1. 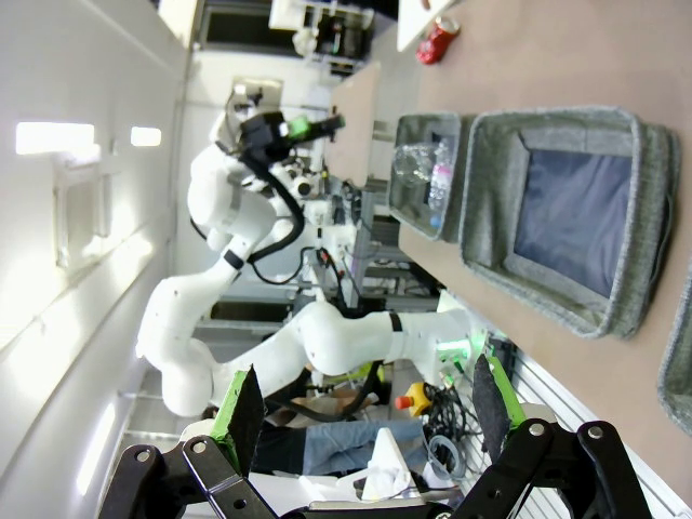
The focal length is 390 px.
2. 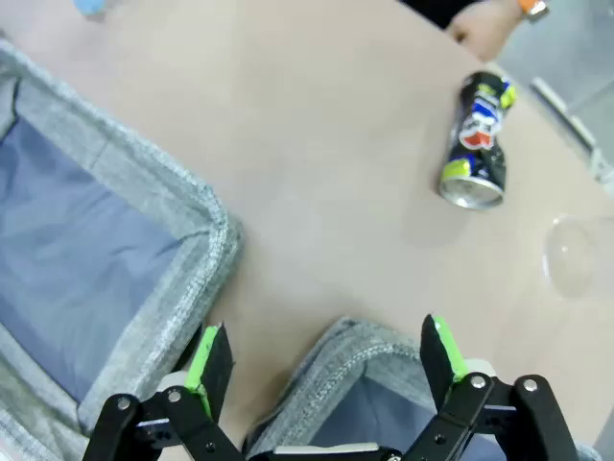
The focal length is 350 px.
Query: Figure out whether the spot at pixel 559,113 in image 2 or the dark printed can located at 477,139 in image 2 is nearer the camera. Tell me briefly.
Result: Going with the dark printed can located at 477,139 in image 2.
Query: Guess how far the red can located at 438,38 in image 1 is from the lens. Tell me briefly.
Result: About 72.5 centimetres.
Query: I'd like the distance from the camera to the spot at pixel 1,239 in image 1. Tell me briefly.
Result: It's 151.5 centimetres away.
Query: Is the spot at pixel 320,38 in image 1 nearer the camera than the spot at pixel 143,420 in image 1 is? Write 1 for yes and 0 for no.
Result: 0
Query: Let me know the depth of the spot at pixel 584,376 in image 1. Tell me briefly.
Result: The depth is 39.8 centimetres.
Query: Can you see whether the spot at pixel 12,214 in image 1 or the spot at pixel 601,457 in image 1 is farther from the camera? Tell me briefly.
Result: The spot at pixel 12,214 in image 1 is the farther one.
